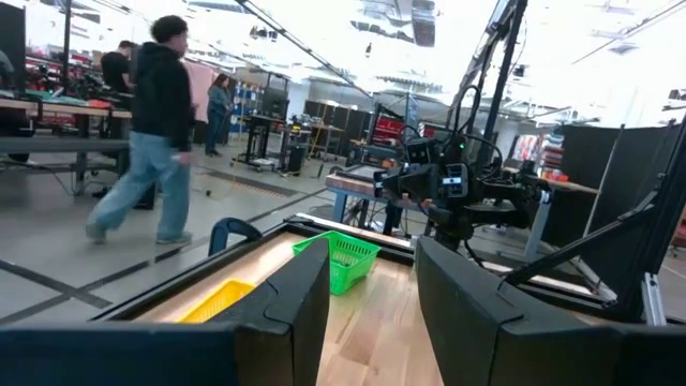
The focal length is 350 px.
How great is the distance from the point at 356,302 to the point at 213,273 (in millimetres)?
233

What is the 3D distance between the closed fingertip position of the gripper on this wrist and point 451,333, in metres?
0.036

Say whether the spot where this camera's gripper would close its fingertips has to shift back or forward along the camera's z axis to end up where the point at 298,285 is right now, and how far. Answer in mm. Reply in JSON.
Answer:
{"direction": "back", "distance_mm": 38}

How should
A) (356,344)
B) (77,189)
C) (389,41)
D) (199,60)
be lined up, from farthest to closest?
(199,60), (389,41), (77,189), (356,344)

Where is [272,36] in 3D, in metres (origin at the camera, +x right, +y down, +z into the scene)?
(-1.106, -2.422, 5.269)

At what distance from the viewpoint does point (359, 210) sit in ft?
9.079

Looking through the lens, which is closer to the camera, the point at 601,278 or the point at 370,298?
the point at 370,298

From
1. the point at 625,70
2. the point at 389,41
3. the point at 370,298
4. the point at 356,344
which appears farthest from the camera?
the point at 389,41

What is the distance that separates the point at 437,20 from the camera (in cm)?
452.9

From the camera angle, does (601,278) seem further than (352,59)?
No

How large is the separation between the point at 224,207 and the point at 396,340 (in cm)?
352.1

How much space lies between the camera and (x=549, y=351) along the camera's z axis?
0.048 m

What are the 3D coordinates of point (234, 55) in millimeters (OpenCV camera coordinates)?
(-1748, -2214, 5437)

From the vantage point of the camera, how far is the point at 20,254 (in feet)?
6.834

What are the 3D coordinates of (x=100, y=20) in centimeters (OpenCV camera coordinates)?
(-299.4, -213.8, 419.3)

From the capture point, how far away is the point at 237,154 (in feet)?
19.600

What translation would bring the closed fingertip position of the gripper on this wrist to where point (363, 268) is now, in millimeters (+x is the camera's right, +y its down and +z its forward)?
(23, 112, 517)

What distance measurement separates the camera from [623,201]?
11.200ft

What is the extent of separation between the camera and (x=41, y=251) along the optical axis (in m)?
2.160

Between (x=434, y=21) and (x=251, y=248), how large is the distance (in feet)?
15.567

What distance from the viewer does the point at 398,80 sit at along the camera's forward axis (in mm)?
5132

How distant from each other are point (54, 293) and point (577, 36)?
5534 mm

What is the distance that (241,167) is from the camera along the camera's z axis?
580.0 centimetres

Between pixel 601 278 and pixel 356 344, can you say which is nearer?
pixel 356 344

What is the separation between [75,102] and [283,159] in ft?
10.398

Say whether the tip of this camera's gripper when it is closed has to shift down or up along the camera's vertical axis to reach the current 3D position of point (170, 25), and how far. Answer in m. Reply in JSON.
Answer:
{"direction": "up", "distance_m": 1.185}

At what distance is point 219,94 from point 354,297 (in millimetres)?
5708
